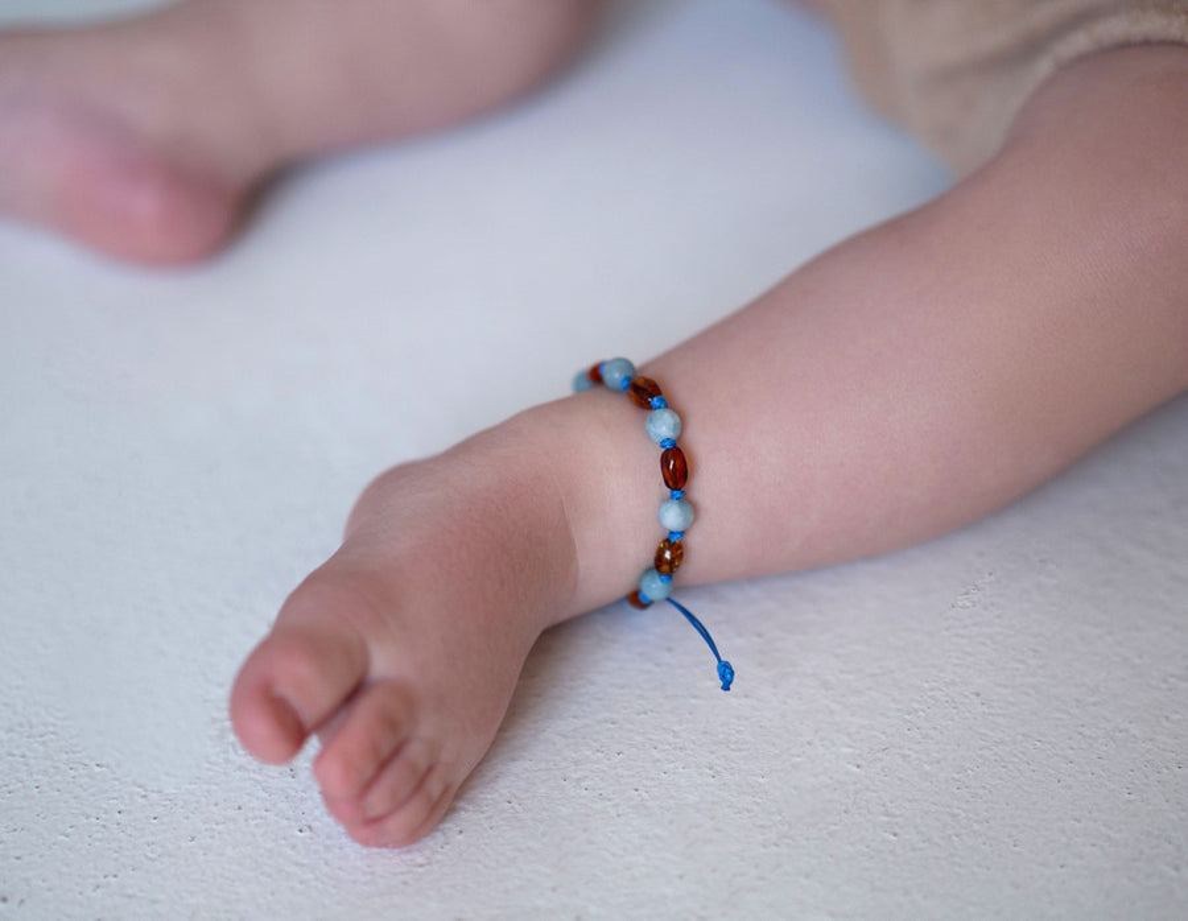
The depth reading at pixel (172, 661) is 33.8 cm.
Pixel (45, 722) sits 32.8 cm from the camera.
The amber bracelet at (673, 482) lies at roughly 33.3 cm from the camera.
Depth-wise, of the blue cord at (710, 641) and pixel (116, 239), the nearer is the blue cord at (710, 641).
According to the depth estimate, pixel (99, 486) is 37.5 cm from the camera.
